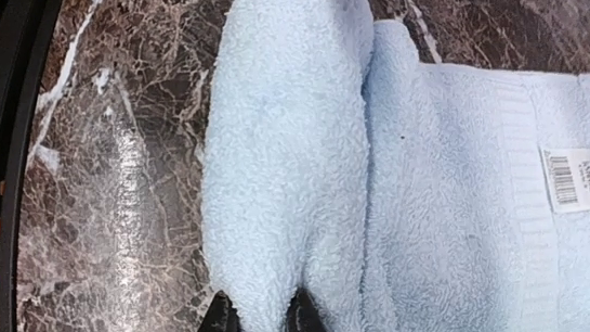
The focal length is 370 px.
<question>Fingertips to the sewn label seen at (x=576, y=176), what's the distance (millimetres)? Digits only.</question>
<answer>149</answer>
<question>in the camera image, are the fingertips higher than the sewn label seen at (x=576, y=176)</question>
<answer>no</answer>
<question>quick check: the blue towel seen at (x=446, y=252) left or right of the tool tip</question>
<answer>right</answer>
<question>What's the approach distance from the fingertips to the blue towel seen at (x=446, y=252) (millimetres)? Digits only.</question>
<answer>21</answer>
